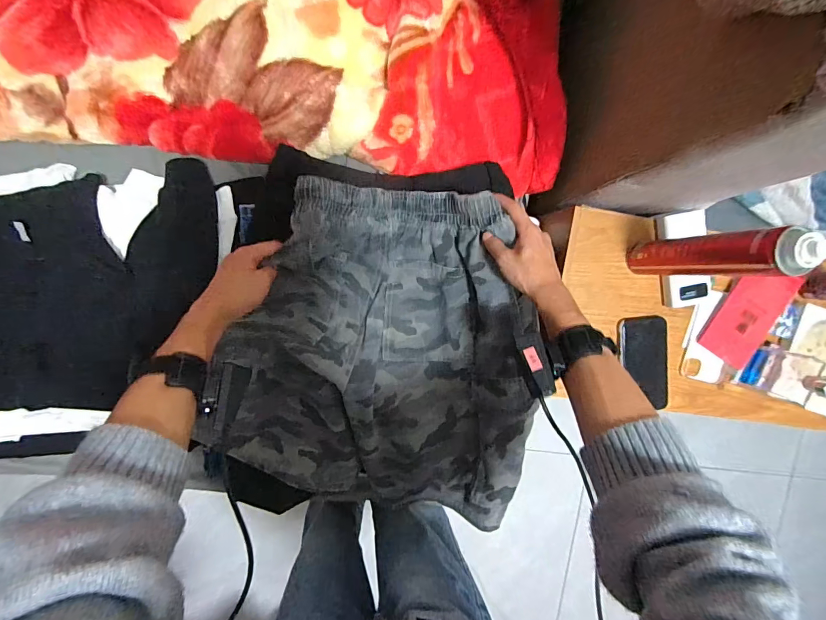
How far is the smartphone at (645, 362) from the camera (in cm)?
63.1
